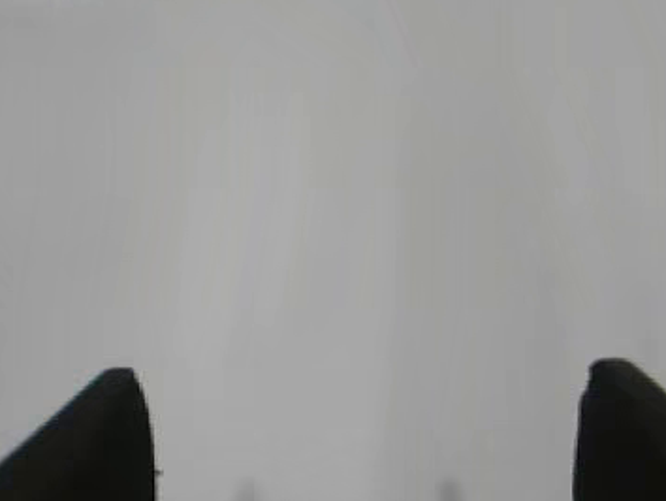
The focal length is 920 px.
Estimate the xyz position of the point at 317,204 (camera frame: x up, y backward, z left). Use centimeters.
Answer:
(1.8, -36.3, 0.6)

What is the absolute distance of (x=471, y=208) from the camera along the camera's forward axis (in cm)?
35.8

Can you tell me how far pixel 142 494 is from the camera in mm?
116

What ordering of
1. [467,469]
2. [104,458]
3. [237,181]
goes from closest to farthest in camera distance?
[104,458]
[467,469]
[237,181]

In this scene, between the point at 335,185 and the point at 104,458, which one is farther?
the point at 335,185

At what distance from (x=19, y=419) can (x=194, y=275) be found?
0.077 m

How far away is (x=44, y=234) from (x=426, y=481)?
174mm

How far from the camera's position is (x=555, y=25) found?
0.412 m

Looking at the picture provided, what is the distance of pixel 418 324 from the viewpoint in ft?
1.085

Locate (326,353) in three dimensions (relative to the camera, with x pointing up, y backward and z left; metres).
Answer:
(-0.036, -0.326, 0.002)

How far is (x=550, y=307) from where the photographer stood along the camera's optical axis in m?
0.332

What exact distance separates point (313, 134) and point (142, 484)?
27.9 cm

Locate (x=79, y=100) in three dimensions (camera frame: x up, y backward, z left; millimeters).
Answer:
(64, -400, 107)

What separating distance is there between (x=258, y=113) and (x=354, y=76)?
0.150 ft

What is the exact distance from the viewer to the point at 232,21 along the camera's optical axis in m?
0.424

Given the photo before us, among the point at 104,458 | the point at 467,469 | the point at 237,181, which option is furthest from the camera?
the point at 237,181

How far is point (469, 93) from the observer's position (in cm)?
39.2

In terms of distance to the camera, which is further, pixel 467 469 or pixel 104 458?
pixel 467 469

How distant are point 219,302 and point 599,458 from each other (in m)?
0.242

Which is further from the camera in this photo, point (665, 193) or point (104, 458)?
point (665, 193)

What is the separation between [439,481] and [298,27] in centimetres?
22.0

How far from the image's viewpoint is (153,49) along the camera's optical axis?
0.416 m

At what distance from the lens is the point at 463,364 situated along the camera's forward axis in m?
0.321
